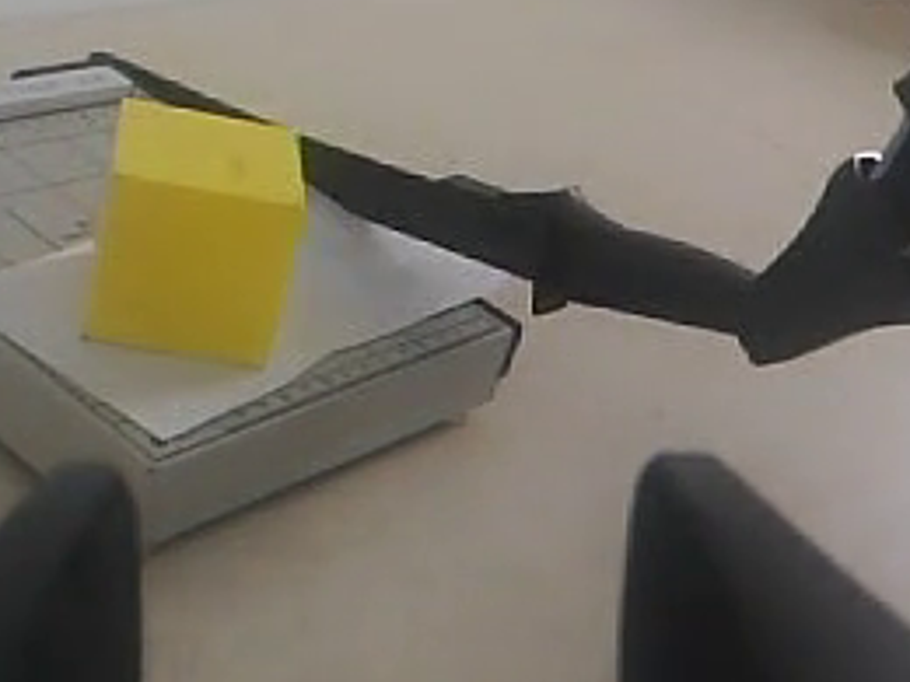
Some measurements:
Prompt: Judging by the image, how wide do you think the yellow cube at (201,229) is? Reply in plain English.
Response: The physical width of the yellow cube at (201,229) comes out to 6.1 centimetres.

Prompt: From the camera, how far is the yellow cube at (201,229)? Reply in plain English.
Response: Relative to the camera, the yellow cube at (201,229) sits at a depth of 52.1 centimetres.

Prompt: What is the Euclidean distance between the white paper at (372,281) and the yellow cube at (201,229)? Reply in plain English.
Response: The vector from the white paper at (372,281) to the yellow cube at (201,229) has a length of 11.2 centimetres.

